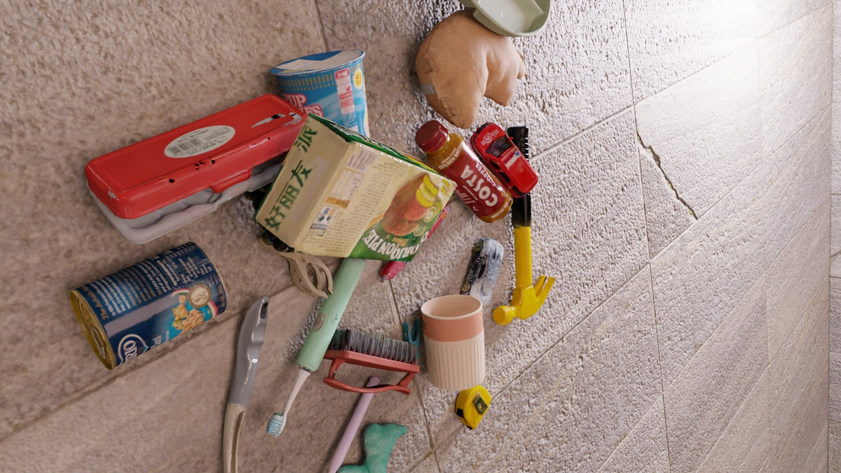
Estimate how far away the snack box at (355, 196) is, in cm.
62.9
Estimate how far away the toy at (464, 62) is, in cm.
80.3
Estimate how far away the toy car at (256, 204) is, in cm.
61.8
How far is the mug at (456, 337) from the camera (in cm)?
82.7
